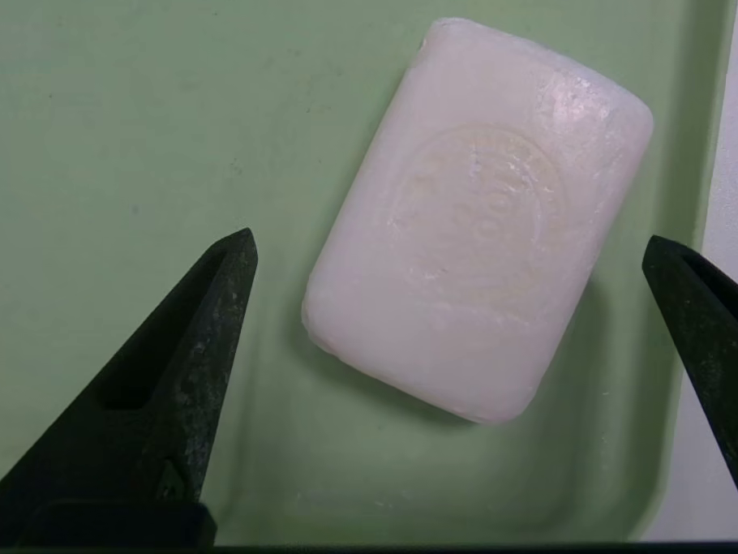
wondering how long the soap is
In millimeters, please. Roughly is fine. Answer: 84
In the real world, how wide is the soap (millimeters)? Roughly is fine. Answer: 58
